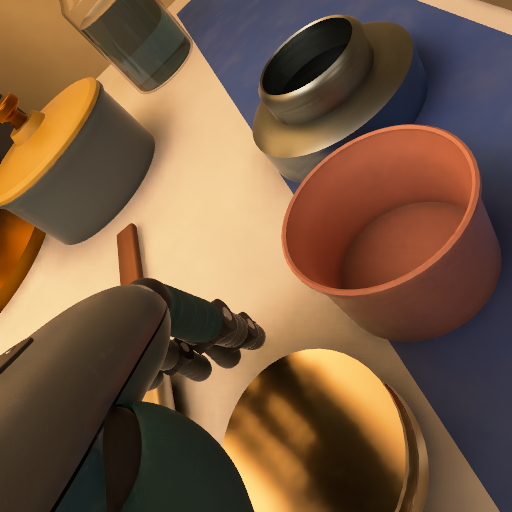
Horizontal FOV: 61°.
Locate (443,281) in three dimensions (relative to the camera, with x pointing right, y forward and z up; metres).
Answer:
(0.071, 0.165, -0.010)

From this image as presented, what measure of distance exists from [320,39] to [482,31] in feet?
0.34

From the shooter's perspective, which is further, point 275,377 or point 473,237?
point 275,377

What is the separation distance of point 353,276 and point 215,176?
0.605ft

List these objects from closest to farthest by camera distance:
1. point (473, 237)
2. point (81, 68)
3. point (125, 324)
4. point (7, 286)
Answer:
point (125, 324) < point (473, 237) < point (7, 286) < point (81, 68)

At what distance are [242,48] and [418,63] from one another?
0.27 meters

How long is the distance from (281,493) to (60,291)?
34.1 cm

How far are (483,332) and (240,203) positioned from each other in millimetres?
198

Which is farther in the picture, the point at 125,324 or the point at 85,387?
the point at 125,324

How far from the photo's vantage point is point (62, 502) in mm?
72

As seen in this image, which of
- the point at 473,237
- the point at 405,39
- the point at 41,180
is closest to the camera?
the point at 473,237

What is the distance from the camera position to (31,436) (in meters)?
0.07

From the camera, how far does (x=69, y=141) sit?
39.8 cm

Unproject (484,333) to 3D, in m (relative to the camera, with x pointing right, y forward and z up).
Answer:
(0.096, 0.183, -0.033)

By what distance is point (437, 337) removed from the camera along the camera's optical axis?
0.19 metres

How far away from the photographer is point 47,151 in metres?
0.40

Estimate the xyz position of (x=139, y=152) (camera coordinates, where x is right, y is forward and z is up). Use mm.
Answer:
(-122, 456, 108)

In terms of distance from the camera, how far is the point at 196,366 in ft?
0.72

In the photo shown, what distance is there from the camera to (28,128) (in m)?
0.43

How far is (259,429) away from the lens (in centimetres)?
19.2

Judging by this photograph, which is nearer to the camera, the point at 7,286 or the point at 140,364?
the point at 140,364

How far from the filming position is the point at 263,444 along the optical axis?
0.19 meters

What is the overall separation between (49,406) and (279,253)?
0.21 m
